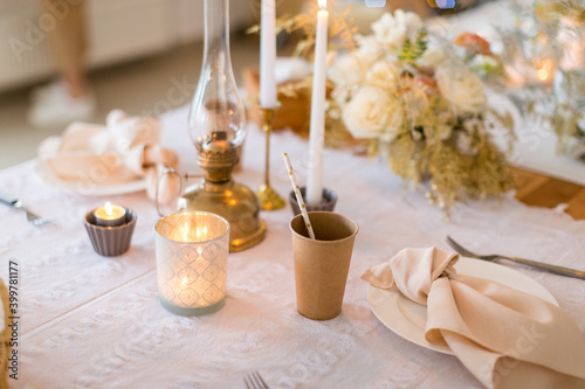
Which is closer to where the photo was taken from, the flower arrangement at (421, 108) or the kraft paper cup? Reply in plain English.

Looks like the kraft paper cup.

the depth at the spot at pixel (48, 298) in cm? Round it. Reply in plain English.

Depth: 93 cm.

How far apart are the kraft paper cup at (322, 263) and the white plate at (417, 313) in real space, point to point in cm? Round it. Reply in plain English.

12 cm or so.

What's the straight distance from the flower arrangement at (421, 108) over to the white napkin at (111, 153) in cm? Round it. Reply in plain English.

43 cm

Under 40 cm from the camera, the white plate at (417, 313)? Reply YES or NO.

NO

how much farther is the white napkin at (111, 153) compared to the spot at pixel (415, 326)
(in cm) Round it. Reply in plain English.

Something like 31 cm.

I want to know how far the brass candlestick holder at (266, 188) is from the camera. (in cm) Round it. Reply in plain English.

It's roughly 115 cm from the lens.

Say whether the spot at pixel (269, 266) is located less than 40 cm from the camera that shot this. Reply YES or NO.

NO

